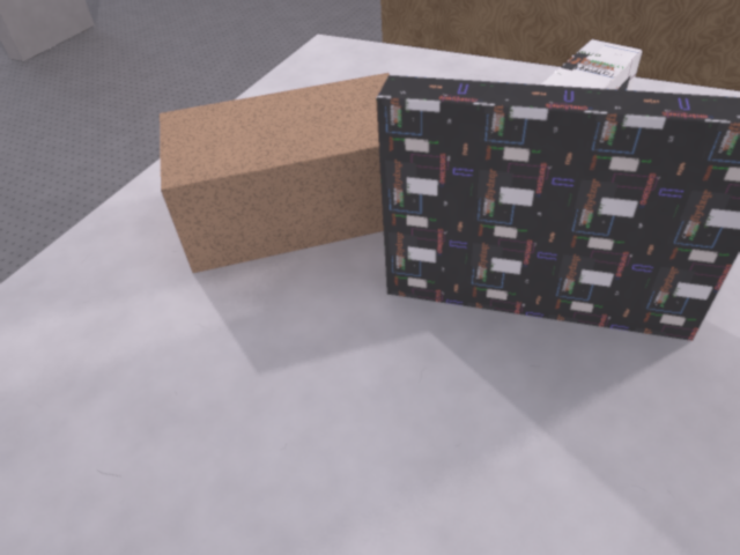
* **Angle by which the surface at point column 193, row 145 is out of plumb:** 90°
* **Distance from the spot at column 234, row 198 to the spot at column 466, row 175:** 19.9 centimetres
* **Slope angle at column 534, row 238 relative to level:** 90°
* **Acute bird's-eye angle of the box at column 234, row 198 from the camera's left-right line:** 15°
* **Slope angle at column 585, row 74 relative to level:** 0°
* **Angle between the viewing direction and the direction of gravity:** 46°
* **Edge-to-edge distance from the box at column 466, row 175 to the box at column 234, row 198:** 5.2 centimetres
